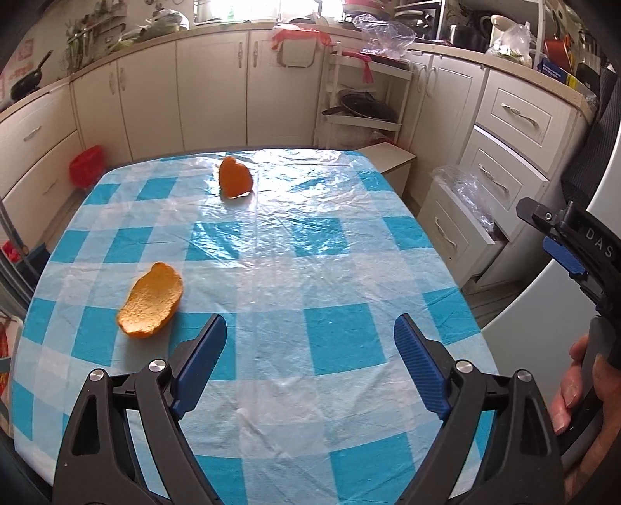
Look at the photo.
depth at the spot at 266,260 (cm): 21.9
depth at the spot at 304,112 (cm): 108.4
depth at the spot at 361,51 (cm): 75.8
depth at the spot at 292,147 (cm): 123.5
